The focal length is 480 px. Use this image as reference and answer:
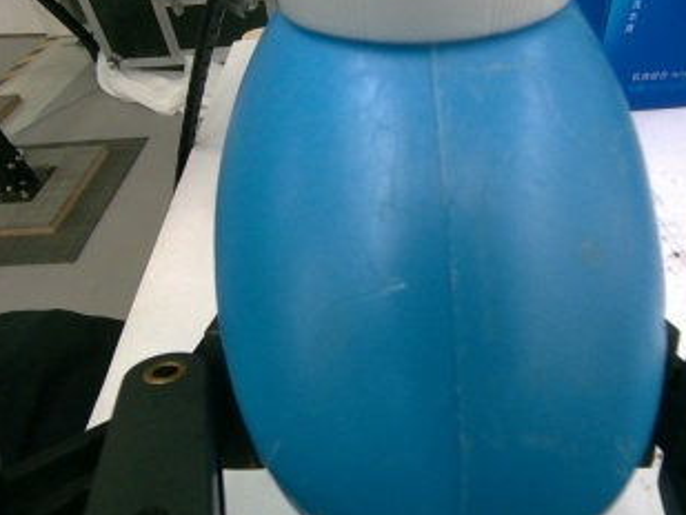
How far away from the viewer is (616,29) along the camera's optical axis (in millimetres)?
304

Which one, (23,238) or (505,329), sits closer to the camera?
(505,329)

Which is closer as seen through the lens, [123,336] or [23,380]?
[123,336]

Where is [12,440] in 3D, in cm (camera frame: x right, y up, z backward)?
(-21.7, -12.1, -33.2)

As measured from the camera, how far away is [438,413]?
57 mm

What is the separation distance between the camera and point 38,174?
1562mm

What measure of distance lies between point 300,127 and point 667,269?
0.251 m

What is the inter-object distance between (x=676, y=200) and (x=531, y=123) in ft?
0.930

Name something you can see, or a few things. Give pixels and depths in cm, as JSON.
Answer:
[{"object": "bottle", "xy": [440, 267], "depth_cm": 5.4}, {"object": "blue box", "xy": [669, 43], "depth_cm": 31.0}]

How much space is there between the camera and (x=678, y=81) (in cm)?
32.9

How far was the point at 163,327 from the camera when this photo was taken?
25.4 cm

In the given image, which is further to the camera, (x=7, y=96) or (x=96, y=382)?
(x=7, y=96)

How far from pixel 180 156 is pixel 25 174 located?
1.391 meters

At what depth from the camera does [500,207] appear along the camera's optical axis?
53 millimetres

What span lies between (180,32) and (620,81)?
1789 mm

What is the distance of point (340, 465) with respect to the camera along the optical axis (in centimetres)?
6.1

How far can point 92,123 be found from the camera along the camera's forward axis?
5.939 feet

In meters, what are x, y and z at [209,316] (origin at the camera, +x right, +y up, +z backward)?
(-0.068, -0.030, -0.255)
